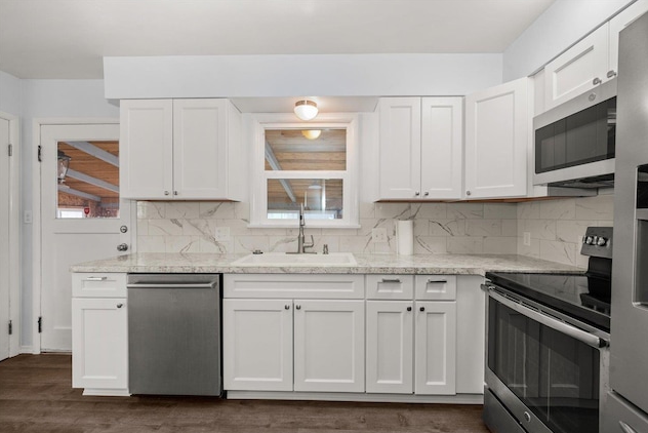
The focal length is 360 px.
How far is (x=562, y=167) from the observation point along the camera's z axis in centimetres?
170

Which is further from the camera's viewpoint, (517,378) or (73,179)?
(73,179)

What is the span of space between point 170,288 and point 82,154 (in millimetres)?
1739

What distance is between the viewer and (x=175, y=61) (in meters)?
2.61

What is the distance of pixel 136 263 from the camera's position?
2385 mm

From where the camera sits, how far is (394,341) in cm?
224

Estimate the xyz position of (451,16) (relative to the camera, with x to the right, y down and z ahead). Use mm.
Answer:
(757, -1183, 2135)

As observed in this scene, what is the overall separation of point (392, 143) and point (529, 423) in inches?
70.2

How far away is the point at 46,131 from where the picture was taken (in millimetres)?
3111

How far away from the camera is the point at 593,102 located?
147cm

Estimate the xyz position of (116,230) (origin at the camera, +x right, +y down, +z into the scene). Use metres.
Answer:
(-1.78, 0.12, 3.10)

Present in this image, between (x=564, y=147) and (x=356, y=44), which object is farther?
(x=356, y=44)

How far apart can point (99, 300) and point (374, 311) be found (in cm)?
174

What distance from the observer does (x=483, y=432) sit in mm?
2027

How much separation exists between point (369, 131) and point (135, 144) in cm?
176

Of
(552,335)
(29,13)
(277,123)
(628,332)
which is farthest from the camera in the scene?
(277,123)

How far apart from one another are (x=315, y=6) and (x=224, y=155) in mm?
1154

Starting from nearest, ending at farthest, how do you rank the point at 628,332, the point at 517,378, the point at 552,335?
the point at 628,332 < the point at 552,335 < the point at 517,378

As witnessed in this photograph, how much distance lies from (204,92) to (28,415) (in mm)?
2338

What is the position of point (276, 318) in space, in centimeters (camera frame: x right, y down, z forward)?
(-30, 64, 228)

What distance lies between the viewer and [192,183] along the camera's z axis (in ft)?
8.56

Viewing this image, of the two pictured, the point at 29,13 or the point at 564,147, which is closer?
the point at 564,147

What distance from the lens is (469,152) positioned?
96.4 inches
